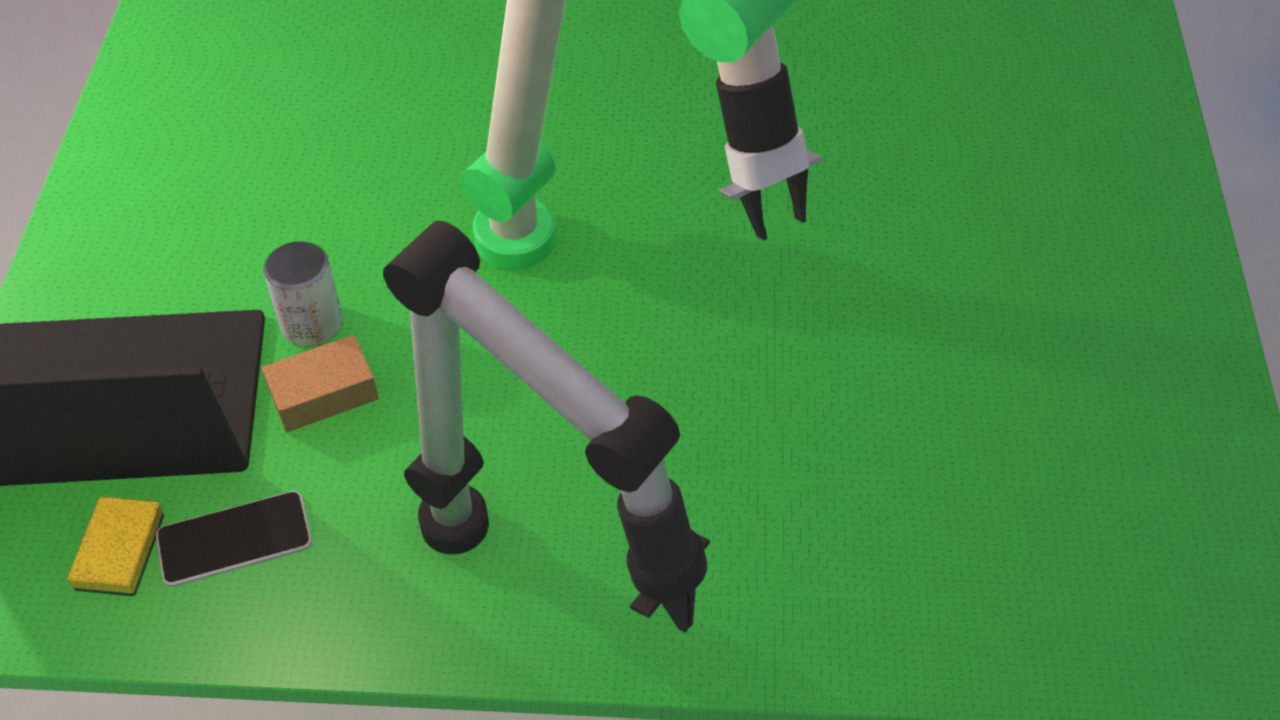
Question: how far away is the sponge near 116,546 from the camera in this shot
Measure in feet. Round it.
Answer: ~5 ft

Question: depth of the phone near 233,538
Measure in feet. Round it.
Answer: ~5 ft

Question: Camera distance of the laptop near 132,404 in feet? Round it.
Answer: ~5 ft

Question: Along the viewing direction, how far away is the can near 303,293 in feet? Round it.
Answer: ~6 ft

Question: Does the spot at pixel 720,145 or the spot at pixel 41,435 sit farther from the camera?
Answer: the spot at pixel 720,145

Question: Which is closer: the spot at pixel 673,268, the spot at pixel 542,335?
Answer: the spot at pixel 542,335

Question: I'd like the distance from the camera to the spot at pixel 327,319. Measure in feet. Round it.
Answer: ~6 ft

